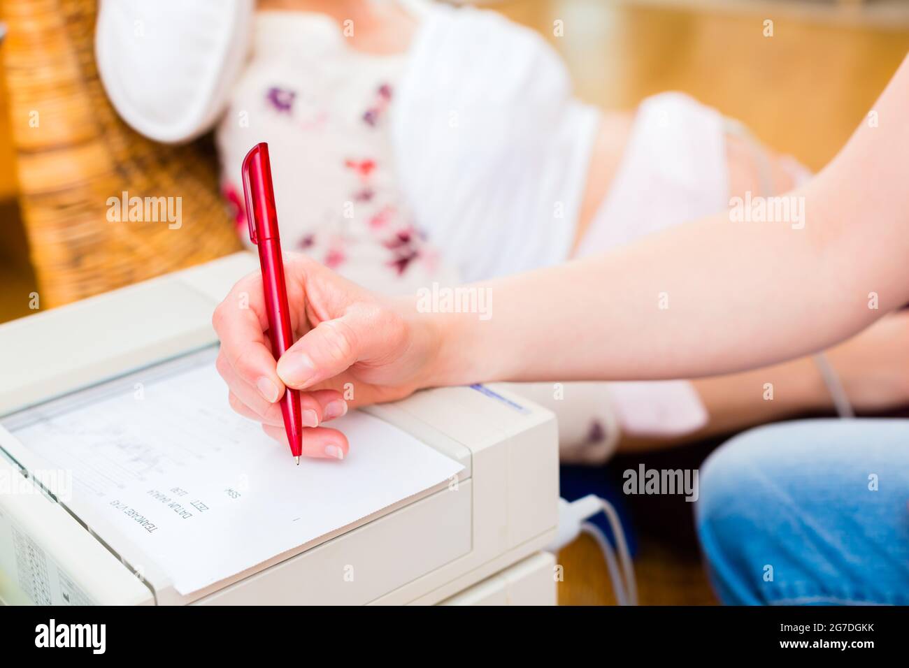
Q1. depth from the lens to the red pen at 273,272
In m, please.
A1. 0.671

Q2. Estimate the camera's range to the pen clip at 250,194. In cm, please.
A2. 67.2

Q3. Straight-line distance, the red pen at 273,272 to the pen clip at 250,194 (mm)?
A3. 35

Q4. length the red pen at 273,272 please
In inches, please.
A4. 5.3

